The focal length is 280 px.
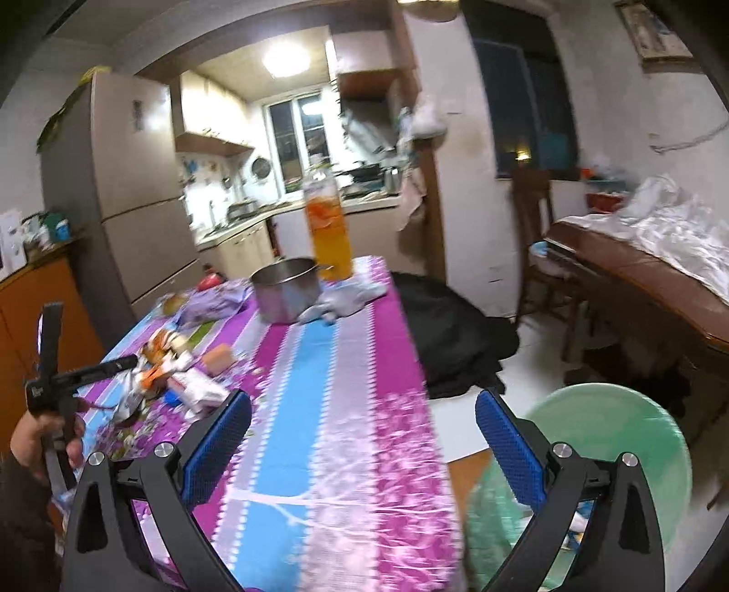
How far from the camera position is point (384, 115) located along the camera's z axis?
1.867 m

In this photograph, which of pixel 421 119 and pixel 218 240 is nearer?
pixel 421 119

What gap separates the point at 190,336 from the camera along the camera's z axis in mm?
527

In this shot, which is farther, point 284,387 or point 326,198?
point 326,198

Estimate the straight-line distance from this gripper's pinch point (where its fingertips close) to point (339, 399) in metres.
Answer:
0.205

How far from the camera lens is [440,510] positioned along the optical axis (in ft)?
0.592

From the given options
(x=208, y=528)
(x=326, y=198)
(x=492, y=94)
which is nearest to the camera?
(x=208, y=528)

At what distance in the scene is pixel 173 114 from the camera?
1300 millimetres

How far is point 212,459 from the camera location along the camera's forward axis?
0.073 m

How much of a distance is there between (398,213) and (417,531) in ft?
5.051

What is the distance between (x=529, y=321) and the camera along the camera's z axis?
1.573 meters

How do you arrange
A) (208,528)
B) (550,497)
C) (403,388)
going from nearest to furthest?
(550,497), (208,528), (403,388)

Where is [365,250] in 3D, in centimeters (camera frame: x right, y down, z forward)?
(0.5, -37.5, 171.8)

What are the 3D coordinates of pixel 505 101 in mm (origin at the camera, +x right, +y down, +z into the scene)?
(810, -1207, 1123)

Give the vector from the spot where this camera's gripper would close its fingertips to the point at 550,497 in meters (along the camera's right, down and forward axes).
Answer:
(0.045, 0.010, -0.083)

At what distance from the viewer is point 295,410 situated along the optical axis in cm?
31.2

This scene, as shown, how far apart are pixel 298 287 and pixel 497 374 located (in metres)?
1.159

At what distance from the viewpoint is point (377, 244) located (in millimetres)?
1699

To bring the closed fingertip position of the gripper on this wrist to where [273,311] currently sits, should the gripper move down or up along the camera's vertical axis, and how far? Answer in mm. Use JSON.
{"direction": "up", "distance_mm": 35}

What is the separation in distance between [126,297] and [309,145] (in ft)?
10.209

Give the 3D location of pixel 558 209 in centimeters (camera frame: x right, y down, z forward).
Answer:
(121.7, -63.8, 136.1)

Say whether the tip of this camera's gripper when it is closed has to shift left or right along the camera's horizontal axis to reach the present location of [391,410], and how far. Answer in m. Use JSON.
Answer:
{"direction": "right", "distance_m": 0.029}

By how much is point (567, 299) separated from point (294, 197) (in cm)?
320.6

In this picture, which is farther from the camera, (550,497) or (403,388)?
(403,388)

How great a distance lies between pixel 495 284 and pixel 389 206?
0.799 m

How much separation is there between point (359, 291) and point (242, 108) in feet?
10.954

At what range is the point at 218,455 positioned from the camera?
0.078 m
